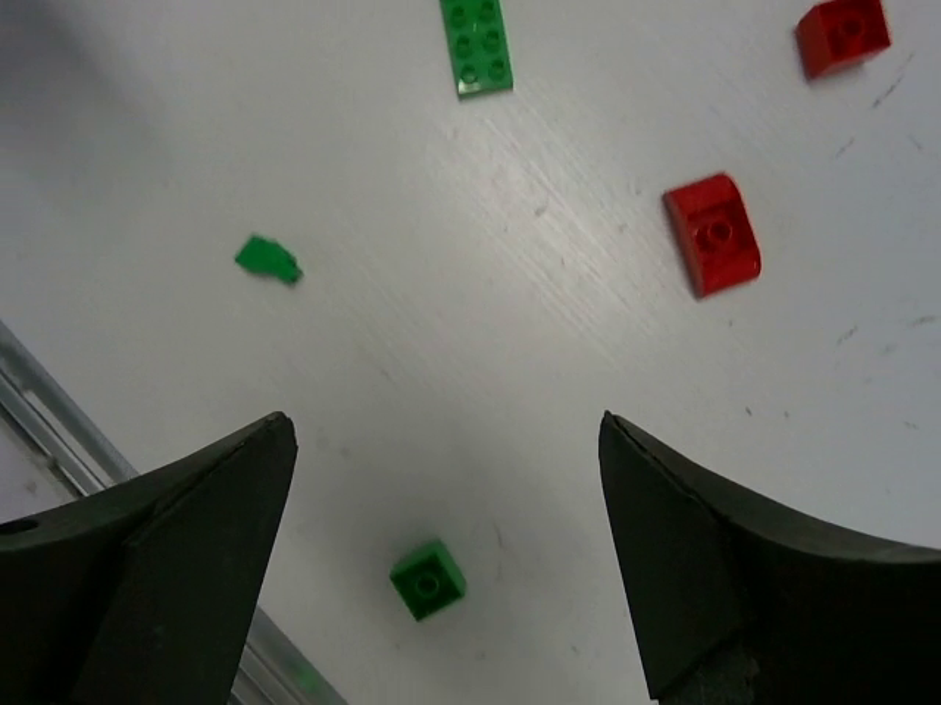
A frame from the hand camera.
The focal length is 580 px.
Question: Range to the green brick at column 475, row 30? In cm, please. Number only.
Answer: 31.3

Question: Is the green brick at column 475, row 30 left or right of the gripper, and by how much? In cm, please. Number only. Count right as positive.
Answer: 0.7

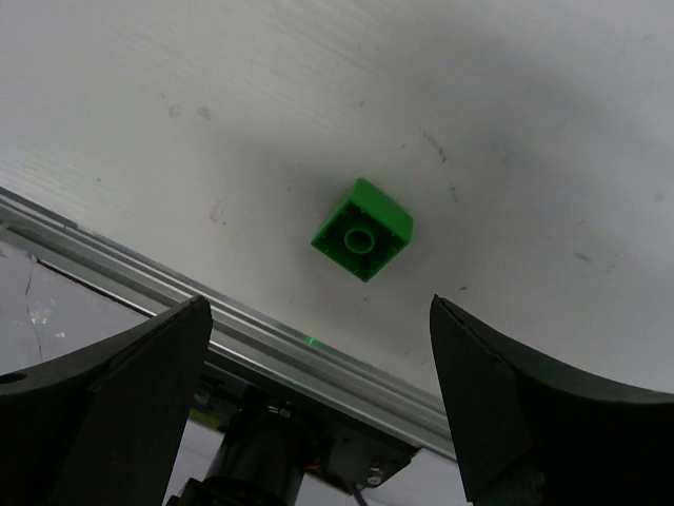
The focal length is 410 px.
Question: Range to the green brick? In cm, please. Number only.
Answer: 17.9

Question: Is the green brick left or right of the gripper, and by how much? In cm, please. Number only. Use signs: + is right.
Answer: 2.0

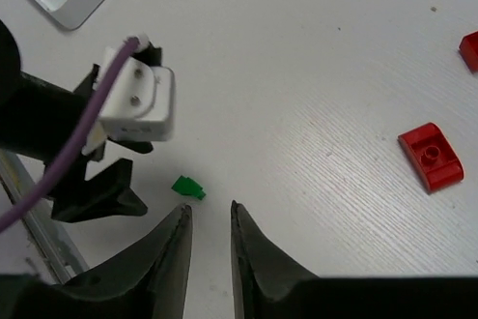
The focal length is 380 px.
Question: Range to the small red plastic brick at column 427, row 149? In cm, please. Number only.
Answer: 35.3

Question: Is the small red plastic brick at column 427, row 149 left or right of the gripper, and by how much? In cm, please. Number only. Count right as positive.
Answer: 19.3

